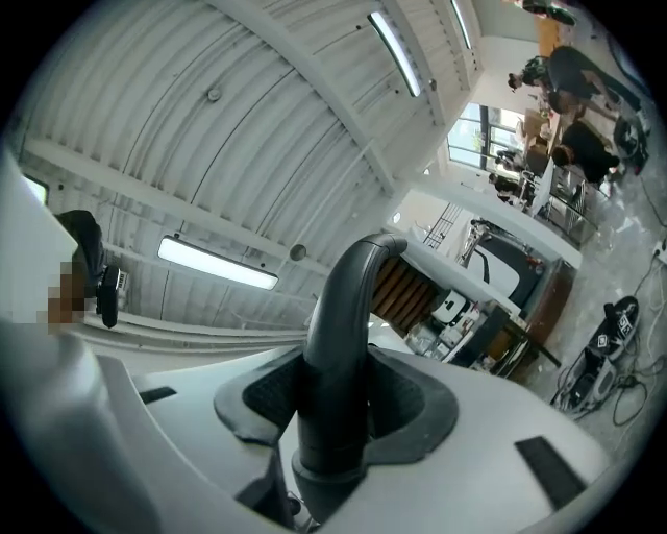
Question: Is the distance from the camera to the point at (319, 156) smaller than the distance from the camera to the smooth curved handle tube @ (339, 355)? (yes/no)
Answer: No

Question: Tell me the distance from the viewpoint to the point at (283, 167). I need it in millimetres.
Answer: 1405

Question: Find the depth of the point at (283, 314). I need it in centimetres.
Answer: 264.5

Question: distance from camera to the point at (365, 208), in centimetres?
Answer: 238.4

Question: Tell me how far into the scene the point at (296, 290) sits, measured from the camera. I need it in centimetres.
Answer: 252.6

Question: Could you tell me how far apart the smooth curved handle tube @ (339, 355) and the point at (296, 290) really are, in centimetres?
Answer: 254.2

